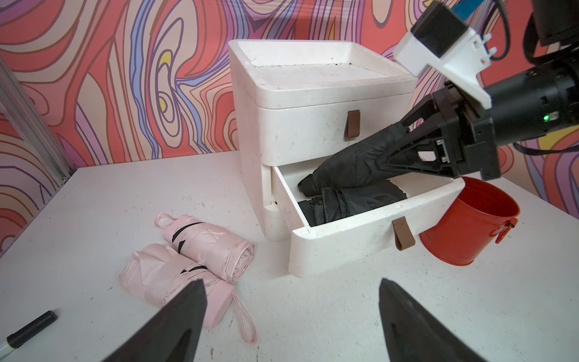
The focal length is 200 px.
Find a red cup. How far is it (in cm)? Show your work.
Position in the image: (479, 216)
Edges: (444, 261), (498, 189)
Apparent size = √((498 − 444)² + (261 − 189)²) = 90 px
Actual size ≈ 14.5 cm
Distance from the camera = focal length × actual size ÷ apparent size = 200 × 14.5 ÷ 90 = 32.2 cm
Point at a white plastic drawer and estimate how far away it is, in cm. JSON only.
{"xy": [326, 245], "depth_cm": 21.8}
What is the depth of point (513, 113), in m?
0.17
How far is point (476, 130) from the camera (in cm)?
18.1
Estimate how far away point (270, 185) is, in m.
0.31
